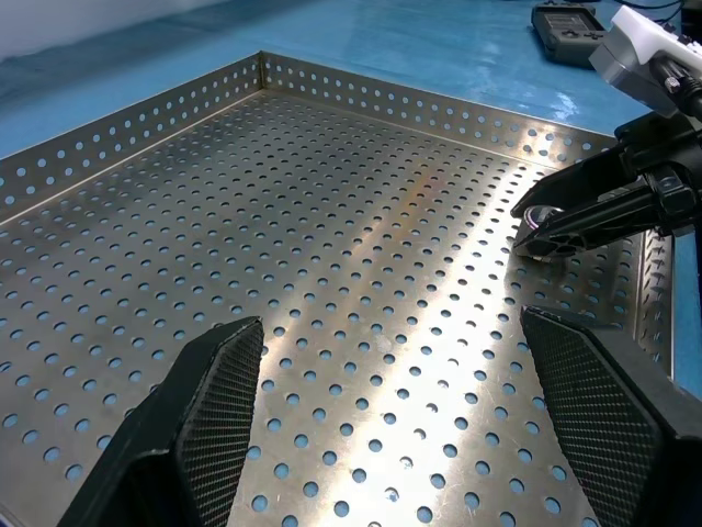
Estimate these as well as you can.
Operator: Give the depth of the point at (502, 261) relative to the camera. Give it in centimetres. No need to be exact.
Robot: That's 27 centimetres.
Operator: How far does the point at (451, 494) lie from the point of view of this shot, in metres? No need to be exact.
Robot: The depth is 0.17 metres.
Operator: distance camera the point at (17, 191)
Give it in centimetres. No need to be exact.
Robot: Looks like 28 centimetres.
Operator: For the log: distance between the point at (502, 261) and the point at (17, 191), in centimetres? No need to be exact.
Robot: About 32 centimetres.
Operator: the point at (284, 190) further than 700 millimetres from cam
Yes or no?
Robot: no
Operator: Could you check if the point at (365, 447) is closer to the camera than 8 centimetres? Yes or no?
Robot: no
